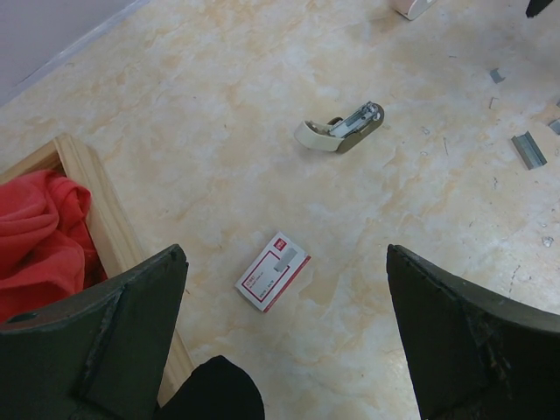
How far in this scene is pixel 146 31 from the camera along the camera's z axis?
18.09 inches

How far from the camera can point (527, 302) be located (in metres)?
0.282

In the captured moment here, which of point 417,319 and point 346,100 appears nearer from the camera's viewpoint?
point 417,319

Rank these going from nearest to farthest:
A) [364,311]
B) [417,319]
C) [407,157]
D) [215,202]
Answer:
[417,319] → [364,311] → [407,157] → [215,202]

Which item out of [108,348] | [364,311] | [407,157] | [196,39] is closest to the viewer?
[108,348]

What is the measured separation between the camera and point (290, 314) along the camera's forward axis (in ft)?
1.046

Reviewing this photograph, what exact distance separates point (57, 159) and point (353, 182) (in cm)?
32.2

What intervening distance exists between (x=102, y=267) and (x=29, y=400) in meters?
0.285

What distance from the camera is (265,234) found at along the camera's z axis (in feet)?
1.136

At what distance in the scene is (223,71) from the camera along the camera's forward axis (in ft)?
1.360

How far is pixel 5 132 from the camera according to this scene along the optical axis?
462 mm

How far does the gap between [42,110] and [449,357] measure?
553 mm

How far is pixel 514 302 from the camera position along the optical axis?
8.6 cm

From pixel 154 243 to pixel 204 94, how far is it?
0.608 ft

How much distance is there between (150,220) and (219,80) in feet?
0.611

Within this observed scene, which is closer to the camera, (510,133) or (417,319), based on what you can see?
(417,319)

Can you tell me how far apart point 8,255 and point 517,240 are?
1.304 feet

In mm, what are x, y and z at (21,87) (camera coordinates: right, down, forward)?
(-370, -172, 475)

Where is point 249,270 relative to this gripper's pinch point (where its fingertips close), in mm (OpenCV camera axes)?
(-34, 38, 178)

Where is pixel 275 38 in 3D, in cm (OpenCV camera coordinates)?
(-1.1, -20.9, 41.2)

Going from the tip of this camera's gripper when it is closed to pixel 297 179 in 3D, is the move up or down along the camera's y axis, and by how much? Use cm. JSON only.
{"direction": "up", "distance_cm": 5.1}

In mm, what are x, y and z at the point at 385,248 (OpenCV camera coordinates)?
(94, 36, 318)

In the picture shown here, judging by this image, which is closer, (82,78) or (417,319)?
(417,319)

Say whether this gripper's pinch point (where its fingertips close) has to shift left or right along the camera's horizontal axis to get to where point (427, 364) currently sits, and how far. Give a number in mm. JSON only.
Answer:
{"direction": "right", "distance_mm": 44}

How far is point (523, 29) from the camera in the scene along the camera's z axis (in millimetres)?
350

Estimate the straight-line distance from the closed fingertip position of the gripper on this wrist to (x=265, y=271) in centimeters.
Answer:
18.0

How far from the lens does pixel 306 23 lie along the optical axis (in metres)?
0.409
